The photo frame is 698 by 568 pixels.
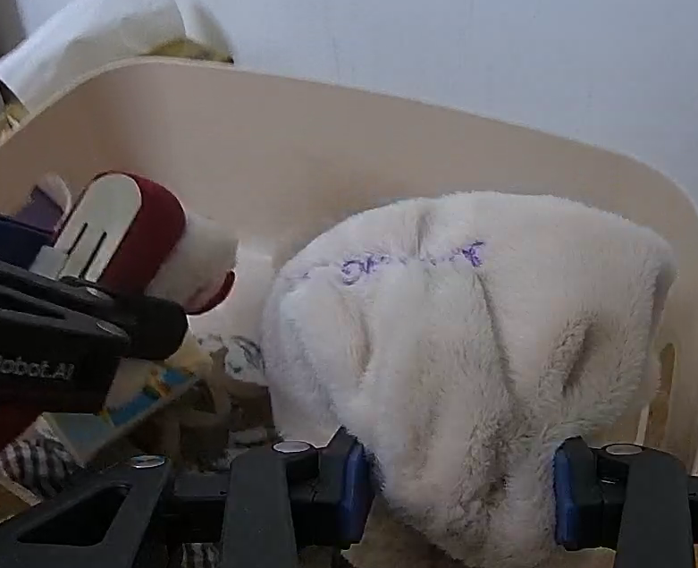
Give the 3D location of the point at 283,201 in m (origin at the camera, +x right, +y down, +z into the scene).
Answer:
(-0.033, -0.041, 0.334)

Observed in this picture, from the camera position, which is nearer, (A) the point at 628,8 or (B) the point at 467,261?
(B) the point at 467,261

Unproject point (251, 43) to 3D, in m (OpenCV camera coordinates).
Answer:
(-0.068, -0.156, 0.416)

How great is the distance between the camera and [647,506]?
7.3 centimetres

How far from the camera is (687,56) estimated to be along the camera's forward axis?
0.335m

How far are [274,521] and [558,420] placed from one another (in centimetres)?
5.7

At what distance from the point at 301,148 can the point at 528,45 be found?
0.160 meters

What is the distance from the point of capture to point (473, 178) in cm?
29.1

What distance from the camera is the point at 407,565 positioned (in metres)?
0.125

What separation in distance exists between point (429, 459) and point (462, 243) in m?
0.040

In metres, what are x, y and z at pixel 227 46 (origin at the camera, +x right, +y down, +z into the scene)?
(-0.085, -0.157, 0.423)

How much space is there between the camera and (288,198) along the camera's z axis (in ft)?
1.088

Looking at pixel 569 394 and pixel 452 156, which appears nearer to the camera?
pixel 569 394

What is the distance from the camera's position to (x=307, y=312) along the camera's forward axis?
123 mm

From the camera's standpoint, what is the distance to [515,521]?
111 millimetres

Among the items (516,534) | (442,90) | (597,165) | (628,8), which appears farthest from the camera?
(442,90)

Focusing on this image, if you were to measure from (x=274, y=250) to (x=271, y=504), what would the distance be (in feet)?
0.905

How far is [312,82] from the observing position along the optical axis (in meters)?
0.279

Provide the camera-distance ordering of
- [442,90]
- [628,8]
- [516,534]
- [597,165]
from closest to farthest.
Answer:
[516,534]
[597,165]
[628,8]
[442,90]

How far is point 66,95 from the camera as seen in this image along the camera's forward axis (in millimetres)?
297

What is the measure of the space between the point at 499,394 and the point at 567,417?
0.014 metres

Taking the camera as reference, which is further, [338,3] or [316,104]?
[338,3]
